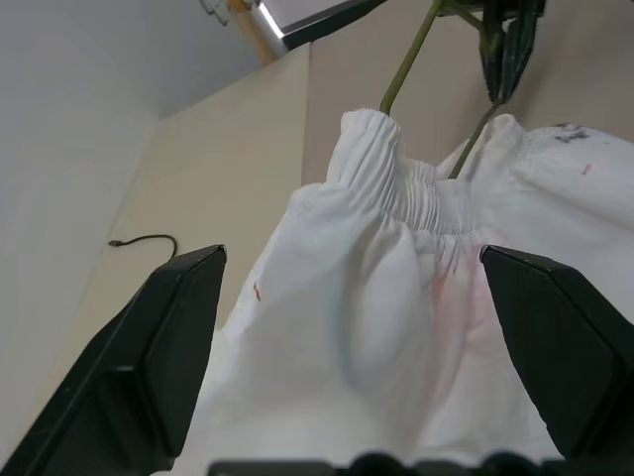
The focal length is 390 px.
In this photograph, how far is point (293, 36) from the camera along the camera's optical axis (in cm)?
79.0

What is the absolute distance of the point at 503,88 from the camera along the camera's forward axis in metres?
0.261

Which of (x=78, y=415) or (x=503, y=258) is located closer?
(x=78, y=415)

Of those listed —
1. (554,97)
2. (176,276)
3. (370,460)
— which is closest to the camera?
(370,460)

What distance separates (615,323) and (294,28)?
0.856 meters

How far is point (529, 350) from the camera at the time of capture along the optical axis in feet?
0.273

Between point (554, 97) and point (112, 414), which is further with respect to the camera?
point (554, 97)

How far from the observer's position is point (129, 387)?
60 millimetres

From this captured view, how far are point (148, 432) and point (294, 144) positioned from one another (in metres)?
0.493

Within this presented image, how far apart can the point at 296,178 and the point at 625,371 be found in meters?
0.440

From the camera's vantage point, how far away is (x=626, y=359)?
6.0 cm

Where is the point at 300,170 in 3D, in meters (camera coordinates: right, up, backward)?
(-0.018, 0.087, -0.488)

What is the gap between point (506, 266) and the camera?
95 millimetres

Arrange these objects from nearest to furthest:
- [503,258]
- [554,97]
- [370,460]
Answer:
[370,460]
[503,258]
[554,97]

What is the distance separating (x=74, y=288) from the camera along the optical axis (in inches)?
22.34

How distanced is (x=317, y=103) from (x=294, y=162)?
0.118 meters

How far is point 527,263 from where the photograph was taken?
0.282 ft

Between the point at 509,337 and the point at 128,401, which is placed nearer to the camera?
the point at 128,401

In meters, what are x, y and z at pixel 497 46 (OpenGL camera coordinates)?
(0.122, 0.130, -0.258)

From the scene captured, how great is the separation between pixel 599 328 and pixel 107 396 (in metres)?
0.081

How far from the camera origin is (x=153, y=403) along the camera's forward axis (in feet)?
0.206

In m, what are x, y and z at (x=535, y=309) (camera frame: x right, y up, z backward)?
(0.047, -0.015, -0.082)
